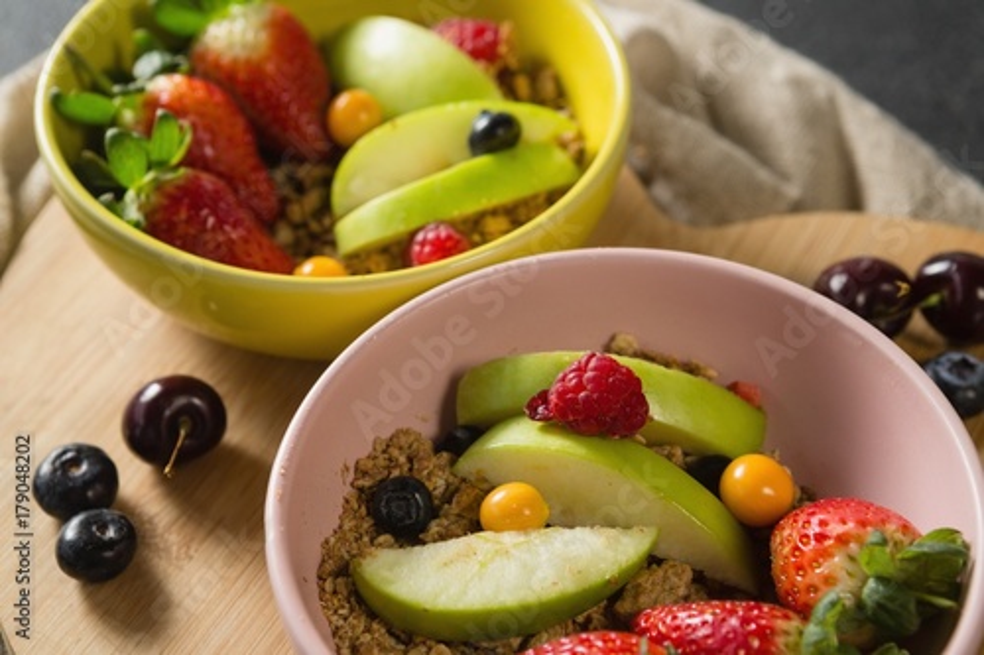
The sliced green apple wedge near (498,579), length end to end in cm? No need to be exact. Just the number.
6
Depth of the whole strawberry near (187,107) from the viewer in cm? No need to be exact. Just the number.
47
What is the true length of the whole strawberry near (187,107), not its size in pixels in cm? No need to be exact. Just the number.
6
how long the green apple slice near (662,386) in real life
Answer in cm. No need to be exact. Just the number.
6
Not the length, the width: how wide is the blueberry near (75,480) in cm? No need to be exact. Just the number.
2
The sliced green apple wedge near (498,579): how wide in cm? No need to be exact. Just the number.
2
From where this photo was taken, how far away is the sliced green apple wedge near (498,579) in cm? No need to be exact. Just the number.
39
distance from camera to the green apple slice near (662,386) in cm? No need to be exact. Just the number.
42
